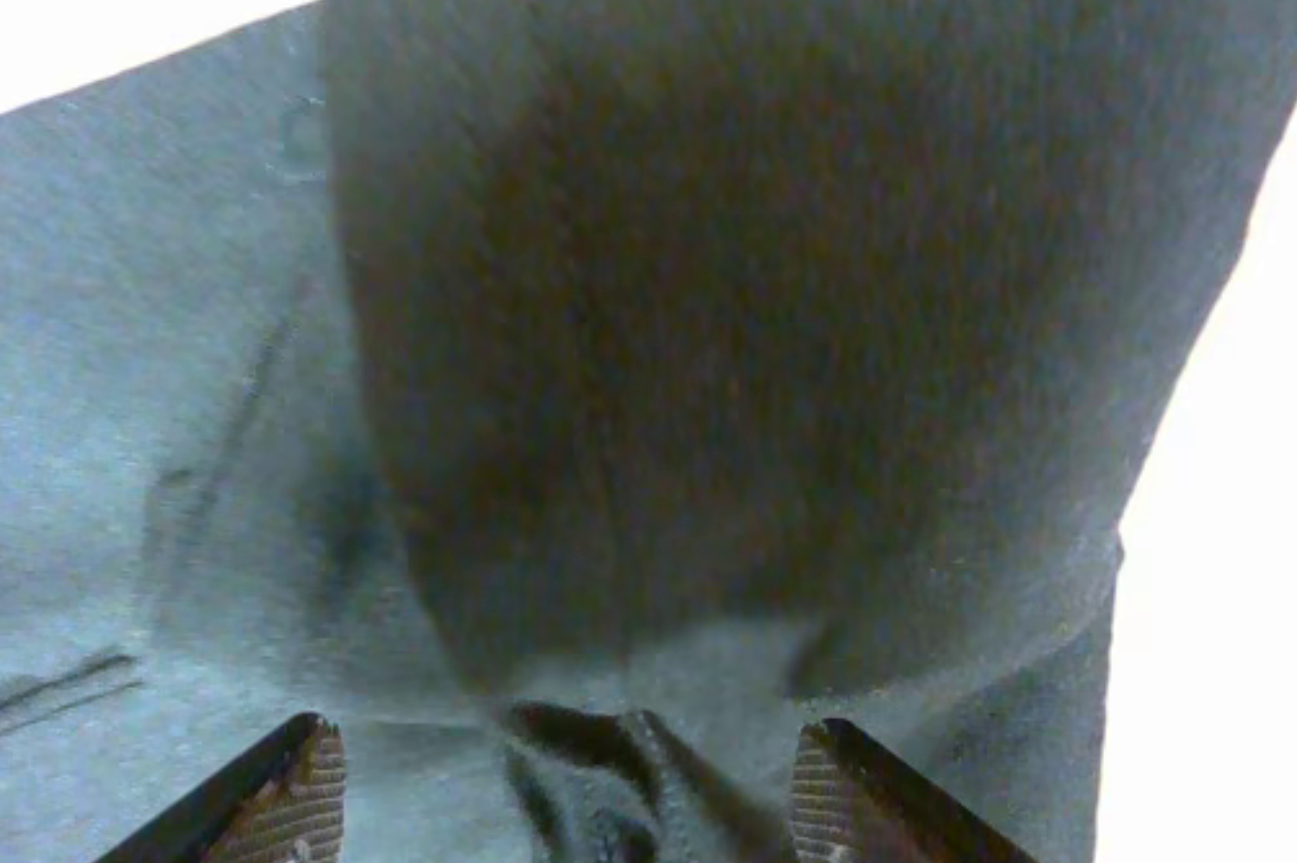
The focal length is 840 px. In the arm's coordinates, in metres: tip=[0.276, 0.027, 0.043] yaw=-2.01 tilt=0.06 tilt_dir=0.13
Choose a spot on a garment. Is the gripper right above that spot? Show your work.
Garment: at (94, 440)
Where the gripper would land: (576, 564)
Gap right in the image ≈ -0.075 m
Gap up in the image ≈ 0.021 m
Image right, in the arm's axes = (cos(yaw), sin(yaw)) = (cos(-2.01), sin(-2.01)) = (-0.425, -0.905)
Image up, in the arm's axes = (-sin(yaw), cos(yaw)) = (0.905, -0.425)
Move = gap right × image right + gap up × image up = -0.075 × (-0.425, -0.905) + 0.021 × (0.905, -0.425) = (0.051, 0.059) m
Target = tip + move = (0.276, 0.027) + (0.051, 0.059) = (0.327, 0.086) m
Distance to move = √(0.051² + 0.059²) = 0.078 m
Lined up (within 0.02 m)? 0.078 ≥ 0.02, so no
